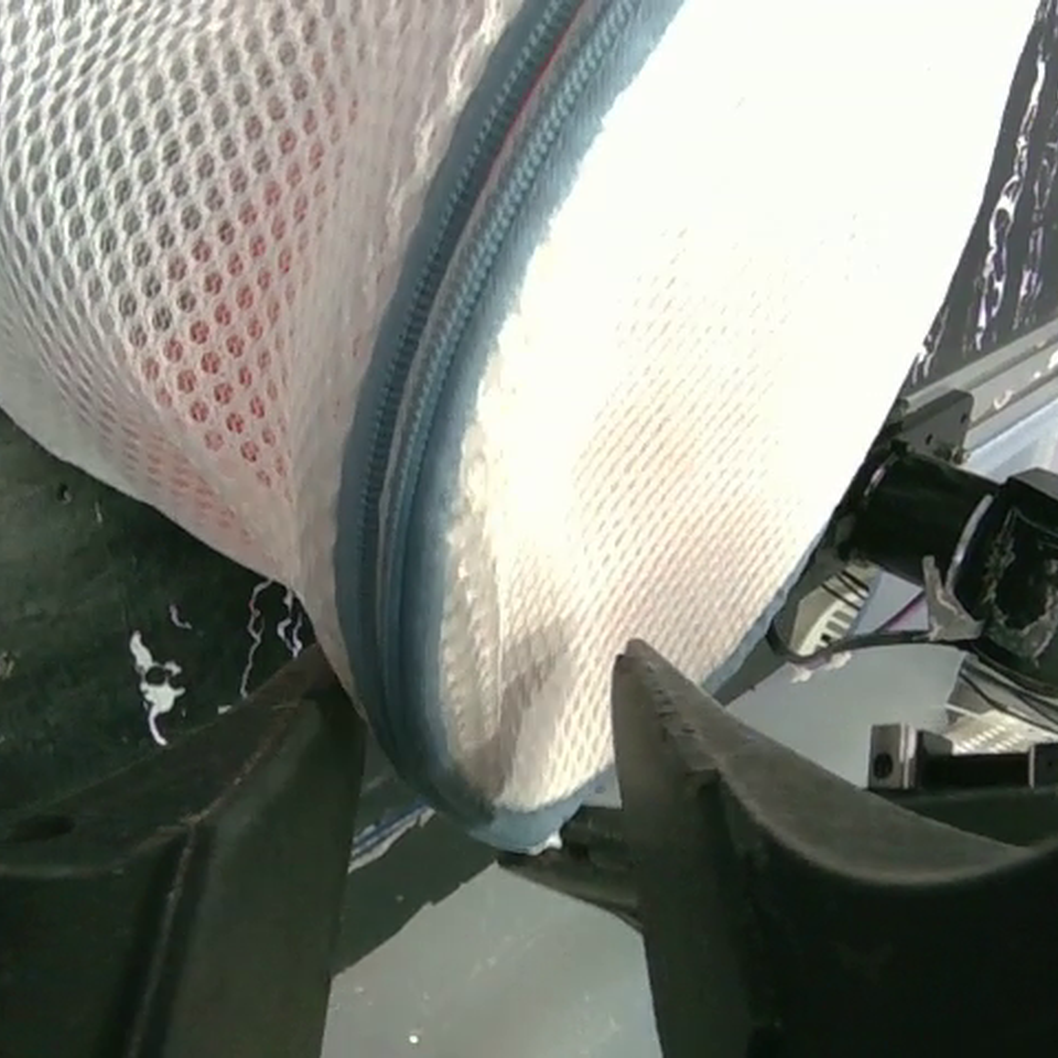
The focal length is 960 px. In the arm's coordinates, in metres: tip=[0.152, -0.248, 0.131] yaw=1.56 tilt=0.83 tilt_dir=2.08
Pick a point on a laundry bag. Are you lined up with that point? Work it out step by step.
Laundry bag: at (450, 281)
Where the gripper would land, going straight down: (485, 651)
Gap right in the image ≈ -0.026 m
Gap up in the image ≈ 0.067 m
Image right, in the arm's axes = (cos(yaw), sin(yaw)) = (cos(1.56), sin(1.56)) = (0.011, 1.000)
Image up, in the arm's axes = (-sin(yaw), cos(yaw)) = (-1.000, 0.011)
Move = gap right × image right + gap up × image up = -0.026 × (0.011, 1.000) + 0.067 × (-1.000, 0.011) = (-0.067, -0.025) m
Target = tip + move = (0.152, -0.248) + (-0.067, -0.025) = (0.085, -0.273) m
Distance to move = √((-0.067)² + (-0.025)²) = 0.072 m
Lined up (within 0.02 m)? 0.072 ≥ 0.02, so no
